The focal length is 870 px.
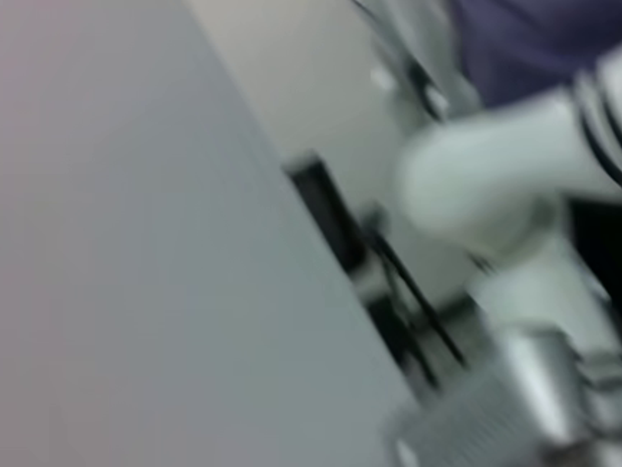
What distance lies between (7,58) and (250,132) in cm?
17.8

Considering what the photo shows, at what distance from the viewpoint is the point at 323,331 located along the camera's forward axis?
728 millimetres

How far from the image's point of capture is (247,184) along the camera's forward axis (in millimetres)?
694

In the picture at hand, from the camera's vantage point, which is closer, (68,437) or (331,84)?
(68,437)

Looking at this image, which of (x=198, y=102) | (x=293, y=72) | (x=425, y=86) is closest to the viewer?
(x=198, y=102)

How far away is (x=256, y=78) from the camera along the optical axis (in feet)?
7.728

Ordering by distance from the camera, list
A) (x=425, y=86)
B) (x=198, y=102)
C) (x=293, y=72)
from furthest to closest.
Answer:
(x=293, y=72) → (x=425, y=86) → (x=198, y=102)

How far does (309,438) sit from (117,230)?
23.9 cm

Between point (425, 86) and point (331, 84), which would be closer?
point (425, 86)

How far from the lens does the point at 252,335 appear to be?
0.719 m

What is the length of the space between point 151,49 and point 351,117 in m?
1.769

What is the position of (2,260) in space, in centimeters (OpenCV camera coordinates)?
(-23.1, 2.1, 67.7)

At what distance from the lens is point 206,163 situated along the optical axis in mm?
685

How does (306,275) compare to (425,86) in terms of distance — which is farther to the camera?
(425,86)

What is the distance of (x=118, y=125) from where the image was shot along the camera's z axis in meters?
0.667

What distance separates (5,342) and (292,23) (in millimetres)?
1762

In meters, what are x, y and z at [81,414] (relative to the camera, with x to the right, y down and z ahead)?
(-0.184, 0.146, 0.713)

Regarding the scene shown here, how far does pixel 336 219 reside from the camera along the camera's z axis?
6.168ft

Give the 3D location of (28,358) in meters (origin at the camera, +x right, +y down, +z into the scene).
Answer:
(-0.220, 0.098, 0.697)

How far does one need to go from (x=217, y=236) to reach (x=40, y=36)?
0.192 meters

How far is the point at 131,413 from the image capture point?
71.9 centimetres

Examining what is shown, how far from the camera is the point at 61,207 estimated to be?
26.54 inches

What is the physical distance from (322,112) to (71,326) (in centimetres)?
175.8
